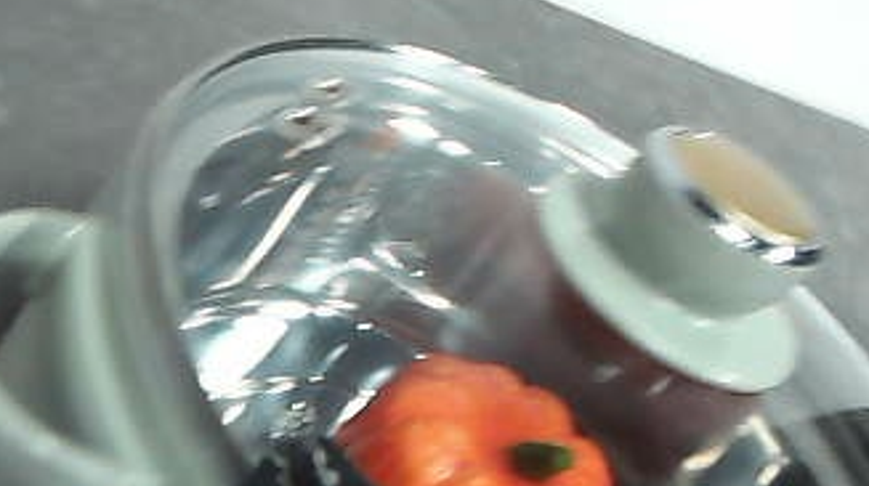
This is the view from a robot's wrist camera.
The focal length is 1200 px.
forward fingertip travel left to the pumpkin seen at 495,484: 0.15 metres
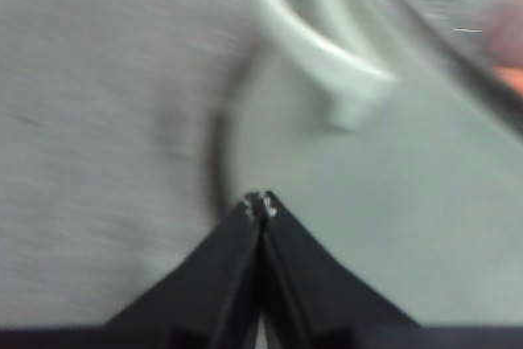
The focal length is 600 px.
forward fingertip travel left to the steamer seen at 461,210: 0.04 metres
